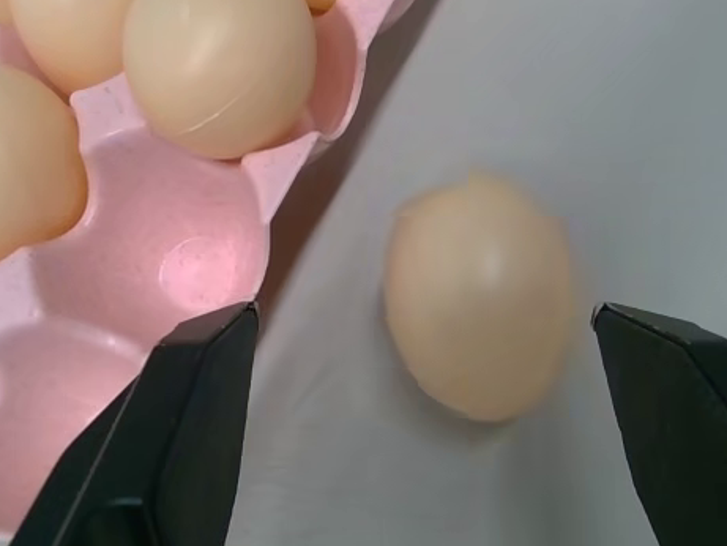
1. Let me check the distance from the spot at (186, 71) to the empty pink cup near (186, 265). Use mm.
Around 47 mm.
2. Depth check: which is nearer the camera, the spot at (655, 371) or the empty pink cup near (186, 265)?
Going with the spot at (655, 371).
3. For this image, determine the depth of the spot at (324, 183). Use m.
About 0.162 m.
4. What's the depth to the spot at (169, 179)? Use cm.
The camera is 13.7 cm from the spot at (169, 179).
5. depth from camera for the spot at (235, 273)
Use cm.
I'd estimate 13.7 cm.
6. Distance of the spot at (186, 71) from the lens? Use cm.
11.1 cm.
